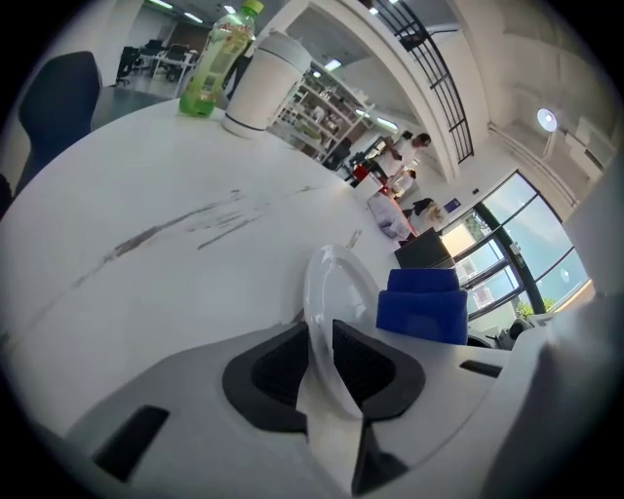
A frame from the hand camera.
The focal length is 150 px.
Farther one, pixel (417,179) or pixel (387,172)?
Answer: Pixel (417,179)
Say the depth of pixel (386,175).
Answer: 1.93 m
what depth is pixel (400,157) at
Answer: 1.71 m
How far from pixel (385,197) is pixel (386,175)?
Answer: 1.92 m
By how much does the camera's distance to pixel (418,170) exceed its distance to pixel (385,197)?
Answer: 3.68 m
